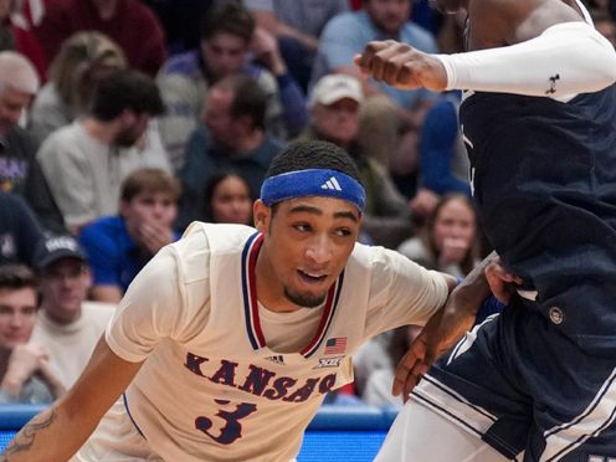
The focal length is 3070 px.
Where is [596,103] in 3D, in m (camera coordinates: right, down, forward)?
(0.65, -0.29, 6.97)

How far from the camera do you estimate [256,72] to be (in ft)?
55.3

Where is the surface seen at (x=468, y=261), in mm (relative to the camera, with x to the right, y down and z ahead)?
(751, 142, 14336)

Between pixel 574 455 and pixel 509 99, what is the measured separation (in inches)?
32.9

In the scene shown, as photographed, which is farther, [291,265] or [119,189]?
[119,189]

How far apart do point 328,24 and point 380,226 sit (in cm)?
307

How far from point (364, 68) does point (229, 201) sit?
25.4 feet

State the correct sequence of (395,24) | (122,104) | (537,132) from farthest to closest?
(395,24), (122,104), (537,132)

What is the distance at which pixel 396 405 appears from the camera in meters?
11.6

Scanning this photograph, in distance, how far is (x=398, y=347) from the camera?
43.2ft

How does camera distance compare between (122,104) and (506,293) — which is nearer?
(506,293)

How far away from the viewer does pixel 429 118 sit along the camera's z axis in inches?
636

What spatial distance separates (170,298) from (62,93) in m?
8.41

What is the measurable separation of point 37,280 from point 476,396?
18.8 ft

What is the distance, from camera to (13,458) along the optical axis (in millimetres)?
7565

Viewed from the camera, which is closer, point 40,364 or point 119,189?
point 40,364

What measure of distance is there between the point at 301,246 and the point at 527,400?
657mm

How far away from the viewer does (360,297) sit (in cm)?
774

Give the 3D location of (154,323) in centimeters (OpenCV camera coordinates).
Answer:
(-37, 22, 739)

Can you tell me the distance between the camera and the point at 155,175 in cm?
1405

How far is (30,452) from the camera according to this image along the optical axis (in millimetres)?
7559

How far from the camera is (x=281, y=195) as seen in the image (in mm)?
7374

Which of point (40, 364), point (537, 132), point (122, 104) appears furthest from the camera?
point (122, 104)
